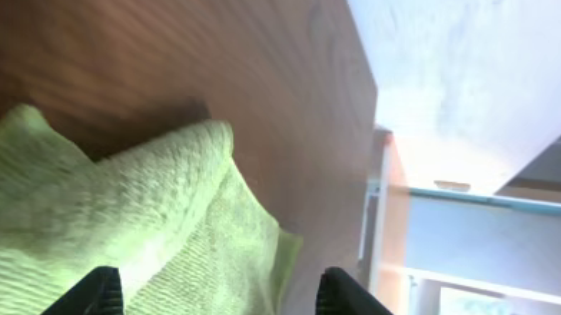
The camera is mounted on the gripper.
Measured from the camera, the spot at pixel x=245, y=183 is 287 millimeters away.
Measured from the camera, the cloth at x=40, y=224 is 126 millimeters away.
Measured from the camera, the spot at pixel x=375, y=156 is 1312 millimeters away.
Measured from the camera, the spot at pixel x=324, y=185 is 555 millimeters away.
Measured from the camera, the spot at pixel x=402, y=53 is 770 millimeters away.
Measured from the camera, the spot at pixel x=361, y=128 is 792 millimeters away.
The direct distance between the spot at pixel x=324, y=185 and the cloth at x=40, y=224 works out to 445 millimeters.
